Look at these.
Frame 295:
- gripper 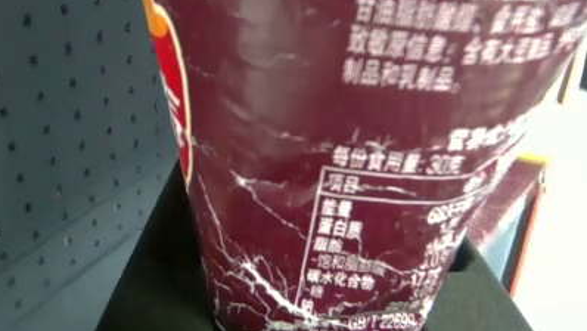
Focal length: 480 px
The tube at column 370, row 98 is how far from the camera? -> Roughly 0.047 metres.
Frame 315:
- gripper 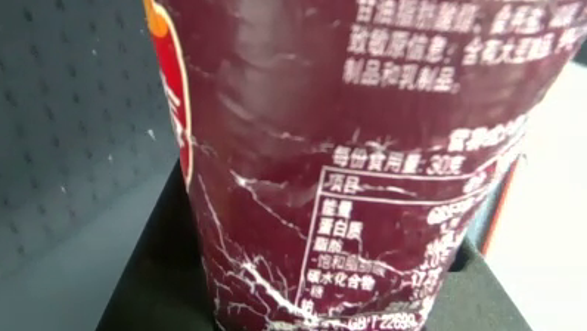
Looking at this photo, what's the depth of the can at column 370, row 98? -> I'd estimate 0.046 metres.
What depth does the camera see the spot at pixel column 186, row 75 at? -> Close to 0.051 metres.
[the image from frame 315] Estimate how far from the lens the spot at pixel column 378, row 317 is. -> I'd estimate 0.066 metres.
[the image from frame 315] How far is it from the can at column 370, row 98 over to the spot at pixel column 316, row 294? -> Best guess: 0.029 metres.
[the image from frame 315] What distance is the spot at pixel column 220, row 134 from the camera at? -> Roughly 0.053 metres.
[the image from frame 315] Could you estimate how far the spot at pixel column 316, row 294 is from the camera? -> Roughly 0.063 metres from the viewpoint.
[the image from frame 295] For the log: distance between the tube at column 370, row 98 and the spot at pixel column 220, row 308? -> Roughly 0.041 metres.
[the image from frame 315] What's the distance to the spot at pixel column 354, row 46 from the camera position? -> 0.043 metres.
